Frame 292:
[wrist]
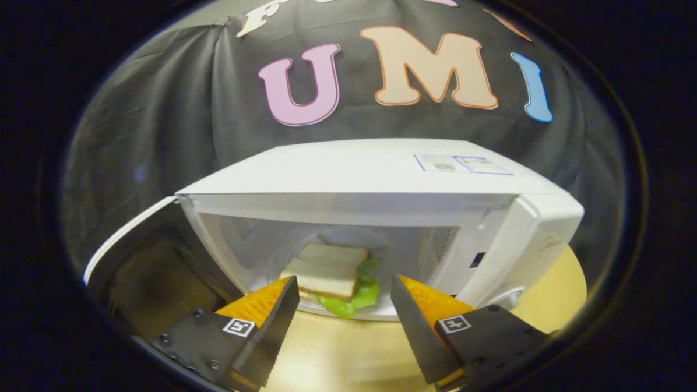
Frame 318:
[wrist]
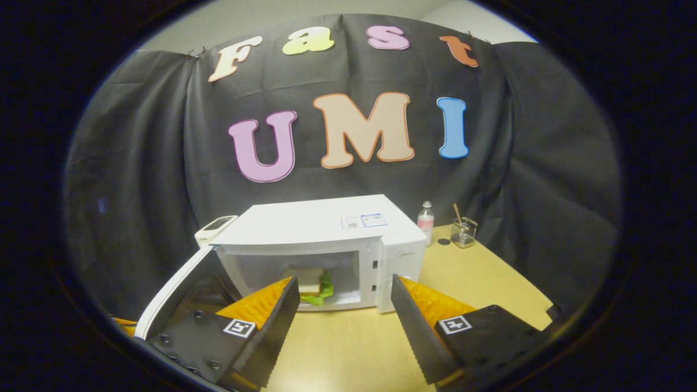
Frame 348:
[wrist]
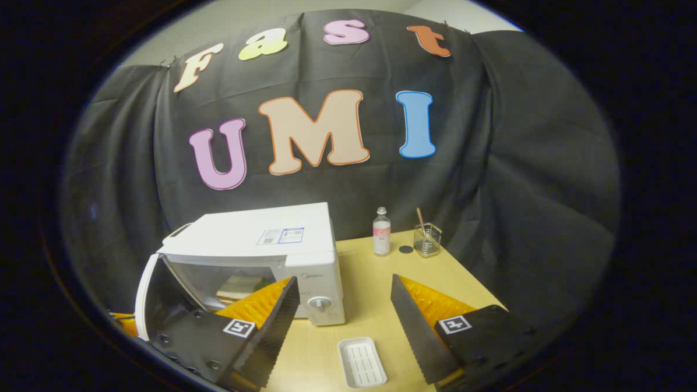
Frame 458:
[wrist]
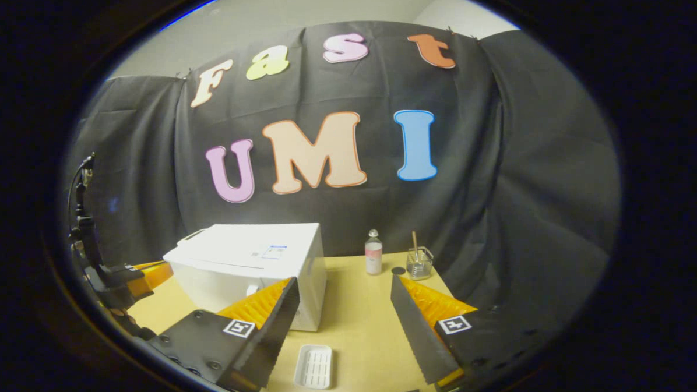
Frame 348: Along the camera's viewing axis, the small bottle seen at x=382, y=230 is 61.1cm out.
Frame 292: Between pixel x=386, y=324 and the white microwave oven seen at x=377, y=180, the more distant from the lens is pixel x=386, y=324.
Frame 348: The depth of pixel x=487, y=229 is 76.1cm.
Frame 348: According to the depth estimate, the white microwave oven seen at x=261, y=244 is 31.7cm from the camera.
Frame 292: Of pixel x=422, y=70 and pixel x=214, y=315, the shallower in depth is pixel x=214, y=315.
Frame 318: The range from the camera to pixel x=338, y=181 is 70.1cm.
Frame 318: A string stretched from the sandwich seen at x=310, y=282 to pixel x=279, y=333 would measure 33.9cm.
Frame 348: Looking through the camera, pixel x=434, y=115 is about 62.1cm away.
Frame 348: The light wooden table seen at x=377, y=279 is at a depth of 50.9cm.
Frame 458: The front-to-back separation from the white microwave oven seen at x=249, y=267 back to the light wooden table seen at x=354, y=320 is 8.7cm.
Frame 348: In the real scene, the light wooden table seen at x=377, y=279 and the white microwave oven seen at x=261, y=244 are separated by 36.6cm, point to point.
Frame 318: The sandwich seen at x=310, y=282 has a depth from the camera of 38.3cm.
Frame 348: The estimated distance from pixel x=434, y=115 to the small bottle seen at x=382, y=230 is 54.5cm.
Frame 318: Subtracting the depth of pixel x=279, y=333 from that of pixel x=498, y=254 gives 73.8cm.
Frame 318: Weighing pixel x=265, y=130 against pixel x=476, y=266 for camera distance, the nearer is pixel x=476, y=266.
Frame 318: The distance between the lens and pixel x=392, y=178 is 70.6cm.
